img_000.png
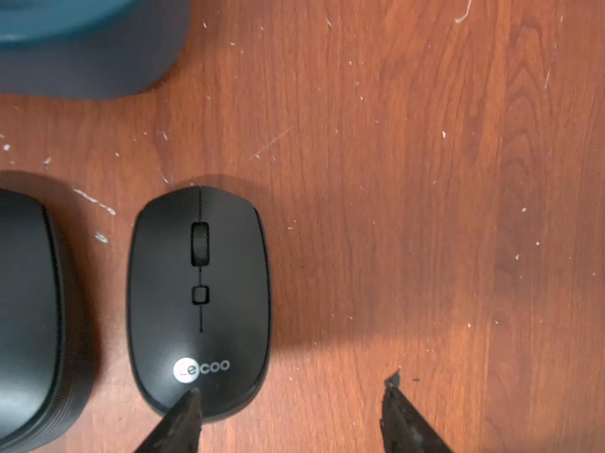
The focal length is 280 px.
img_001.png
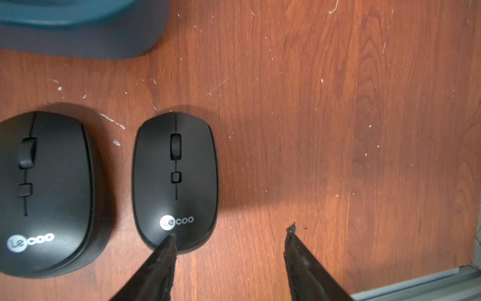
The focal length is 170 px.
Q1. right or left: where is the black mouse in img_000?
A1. Left

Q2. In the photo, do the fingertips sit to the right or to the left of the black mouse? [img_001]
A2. Right

